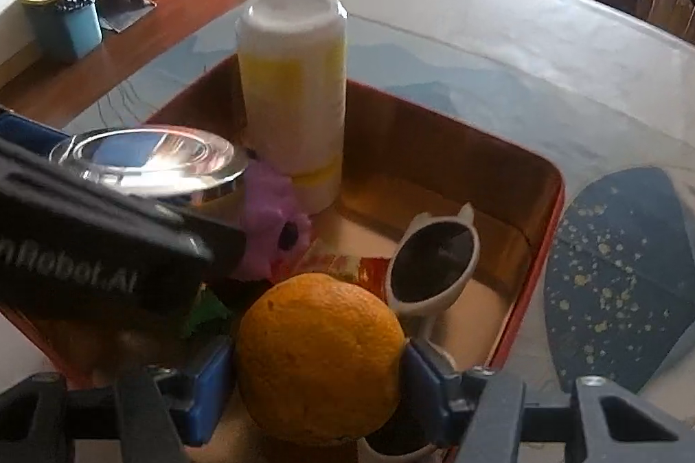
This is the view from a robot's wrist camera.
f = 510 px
[request] If a photographer sorted just the orange @ (319, 347) and the yellow white-capped bottle @ (289, 34) into near and far layers, would the yellow white-capped bottle @ (289, 34) go in the background or the foreground?
[reply] the background
[request] If a torch held at the camera lights two identical objects, which ends up lit more strongly, the orange @ (319, 347) or the yellow white-capped bottle @ (289, 34)?
[reply] the orange
